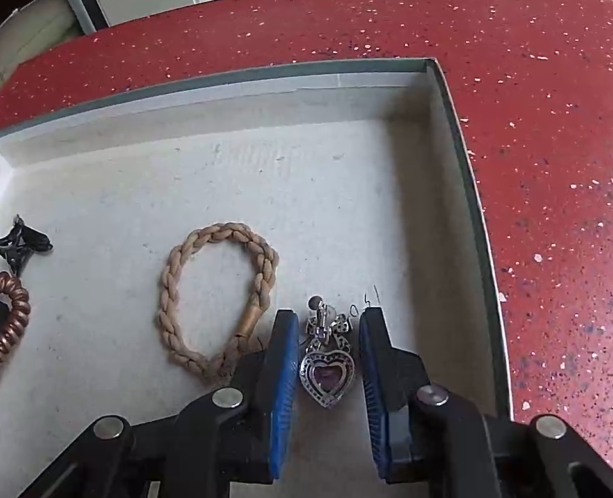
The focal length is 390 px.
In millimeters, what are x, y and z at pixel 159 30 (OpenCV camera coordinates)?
(-133, -190, 291)

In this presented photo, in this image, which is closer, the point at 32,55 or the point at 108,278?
the point at 108,278

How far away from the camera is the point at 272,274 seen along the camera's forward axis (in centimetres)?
14.5

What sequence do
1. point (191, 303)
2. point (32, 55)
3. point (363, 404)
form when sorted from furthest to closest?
point (32, 55) > point (191, 303) > point (363, 404)

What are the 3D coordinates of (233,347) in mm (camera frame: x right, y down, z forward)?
(-26, 35, 134)

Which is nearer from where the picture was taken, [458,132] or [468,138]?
[458,132]

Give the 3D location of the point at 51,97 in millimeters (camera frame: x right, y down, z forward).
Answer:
(-227, -128, 275)

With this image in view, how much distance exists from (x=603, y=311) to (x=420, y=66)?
0.129 meters

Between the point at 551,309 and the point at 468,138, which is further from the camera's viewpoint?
the point at 468,138

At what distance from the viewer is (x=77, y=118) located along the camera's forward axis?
7.45 inches

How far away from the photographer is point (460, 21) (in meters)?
0.226

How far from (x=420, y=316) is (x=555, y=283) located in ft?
0.189

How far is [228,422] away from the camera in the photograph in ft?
0.234

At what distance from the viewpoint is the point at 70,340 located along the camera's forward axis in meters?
0.149

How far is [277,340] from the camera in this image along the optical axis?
0.324ft

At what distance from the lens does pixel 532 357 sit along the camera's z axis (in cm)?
12.0

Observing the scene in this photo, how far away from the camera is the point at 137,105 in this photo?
18.3 centimetres

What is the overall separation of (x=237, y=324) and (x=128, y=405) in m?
0.055

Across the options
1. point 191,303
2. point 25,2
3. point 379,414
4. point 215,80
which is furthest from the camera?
point 25,2

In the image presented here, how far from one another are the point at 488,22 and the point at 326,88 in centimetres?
15.5

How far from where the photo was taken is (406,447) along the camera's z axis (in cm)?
6.5

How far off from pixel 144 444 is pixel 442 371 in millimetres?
93
